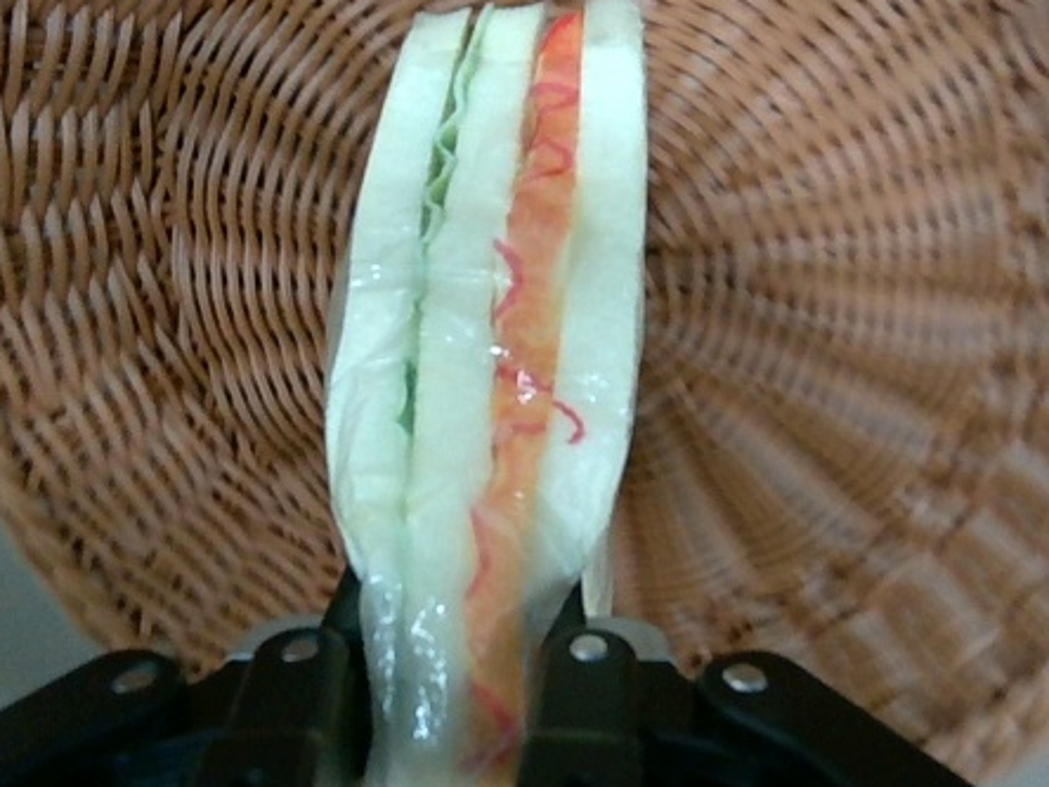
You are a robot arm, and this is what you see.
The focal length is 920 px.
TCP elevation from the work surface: 9.5 centimeters
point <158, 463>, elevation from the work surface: 2.8 centimeters
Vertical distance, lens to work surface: 23.6 centimeters
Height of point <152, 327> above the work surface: 1.7 centimeters
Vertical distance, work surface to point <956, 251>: 1.6 centimeters
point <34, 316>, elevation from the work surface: 4.0 centimeters
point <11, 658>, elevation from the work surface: 0.0 centimeters
